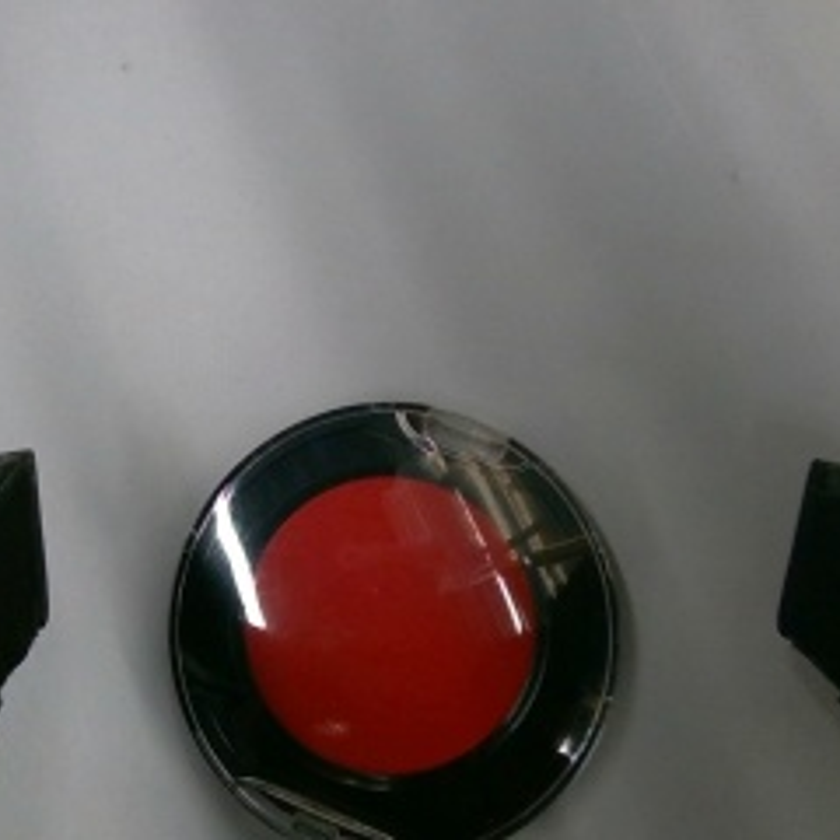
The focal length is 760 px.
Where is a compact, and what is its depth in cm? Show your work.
Position in the image: (393, 621)
Endpoints: (173, 621), (614, 621)
Size in the image = 614 − 173 = 441 px
Physical size ≈ 6.3 cm
Distance = focal length × physical size / size in the image = 760 × 6.3 / 441 = 10.9 cm
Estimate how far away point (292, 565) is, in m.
0.11
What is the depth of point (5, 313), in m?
0.13
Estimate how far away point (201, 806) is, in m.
0.11
